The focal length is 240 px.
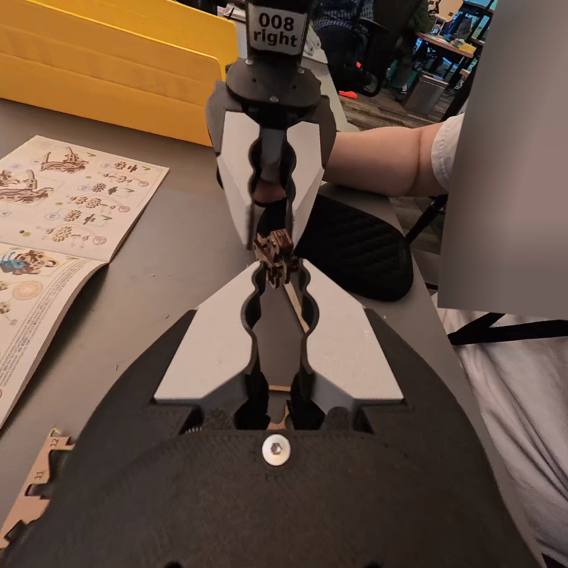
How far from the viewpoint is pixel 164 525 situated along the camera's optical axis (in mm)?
41

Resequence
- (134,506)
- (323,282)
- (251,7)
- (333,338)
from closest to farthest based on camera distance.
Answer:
(134,506)
(333,338)
(323,282)
(251,7)

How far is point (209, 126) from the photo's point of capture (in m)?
0.162

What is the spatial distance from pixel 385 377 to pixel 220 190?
0.290 meters

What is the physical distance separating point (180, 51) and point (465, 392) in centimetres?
44.1

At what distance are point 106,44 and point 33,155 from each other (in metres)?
0.138

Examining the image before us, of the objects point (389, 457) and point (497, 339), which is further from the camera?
point (497, 339)

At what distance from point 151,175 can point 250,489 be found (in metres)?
0.321

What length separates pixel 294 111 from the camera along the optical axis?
179mm

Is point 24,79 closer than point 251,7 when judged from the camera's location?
No

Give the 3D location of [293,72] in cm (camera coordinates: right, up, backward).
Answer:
(0.7, 16.6, -18.8)

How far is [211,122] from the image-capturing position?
0.164 metres

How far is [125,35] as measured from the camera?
0.793 ft

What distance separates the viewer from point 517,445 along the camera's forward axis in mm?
234

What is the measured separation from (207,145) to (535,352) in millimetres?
454

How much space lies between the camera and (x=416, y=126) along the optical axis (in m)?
3.239

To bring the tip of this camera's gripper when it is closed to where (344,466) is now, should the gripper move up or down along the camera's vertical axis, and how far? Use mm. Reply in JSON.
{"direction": "down", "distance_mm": 51}

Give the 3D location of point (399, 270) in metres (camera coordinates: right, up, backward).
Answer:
(0.127, 0.015, -0.261)

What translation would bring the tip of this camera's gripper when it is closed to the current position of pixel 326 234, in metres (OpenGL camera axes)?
(0.048, 0.041, -0.114)

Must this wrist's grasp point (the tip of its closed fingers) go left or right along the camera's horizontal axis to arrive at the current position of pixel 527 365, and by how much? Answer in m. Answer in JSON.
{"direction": "right", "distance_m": 0.238}

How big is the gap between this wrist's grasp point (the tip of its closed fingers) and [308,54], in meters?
1.201

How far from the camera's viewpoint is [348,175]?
1.171 ft

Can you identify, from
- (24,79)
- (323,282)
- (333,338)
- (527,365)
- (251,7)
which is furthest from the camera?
(24,79)

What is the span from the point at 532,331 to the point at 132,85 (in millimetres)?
493

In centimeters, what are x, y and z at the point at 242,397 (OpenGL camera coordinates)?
(-1.3, -3.5, -7.3)

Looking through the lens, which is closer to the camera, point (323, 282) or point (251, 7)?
point (323, 282)

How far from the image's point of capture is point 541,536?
0.241 m
